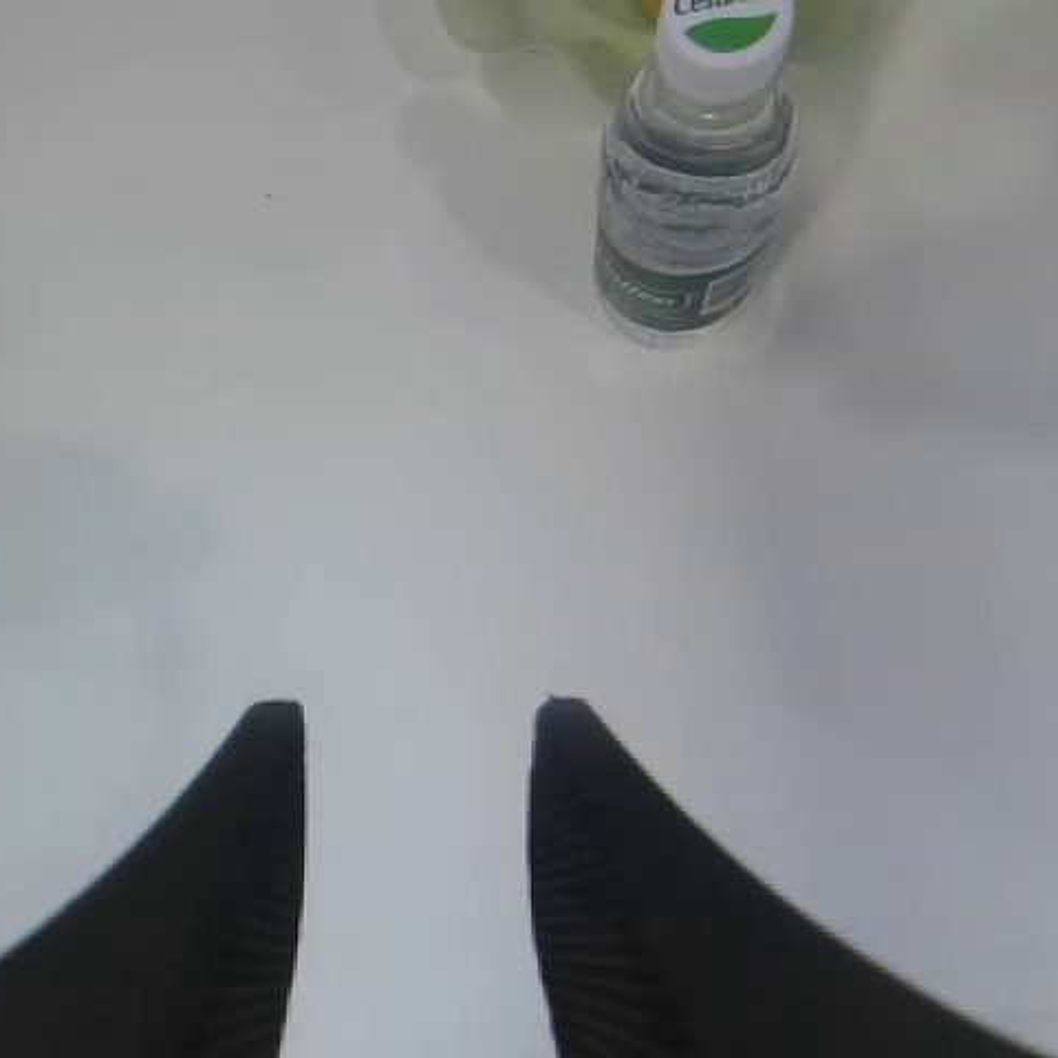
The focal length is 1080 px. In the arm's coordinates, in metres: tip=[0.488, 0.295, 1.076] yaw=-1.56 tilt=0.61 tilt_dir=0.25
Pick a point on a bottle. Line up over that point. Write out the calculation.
Bottle: at (699, 133)
Where the gripper would land: (530, 754)
Error right in the picture ≈ 0.055 m
Error up in the picture ≈ 0.163 m
Picture right, in the arm's axes = (cos(yaw), sin(yaw)) = (cos(-1.56), sin(-1.56)) = (0.011, -1.000)
Picture up, in the arm's axes = (-sin(yaw), cos(yaw)) = (1.000, 0.011)
Move = error right × picture right + error up × picture up = 0.055 × (0.011, -1.000) + 0.163 × (1.000, 0.011) = (0.164, -0.053) m
New position = tip + move = (0.488, 0.295) + (0.164, -0.053) = (0.652, 0.242) m
Distance to move = √(0.164² + (-0.053)²) = 0.172 m
Lined up before the move (within 0.02 m)? 0.172 ≥ 0.02, so no
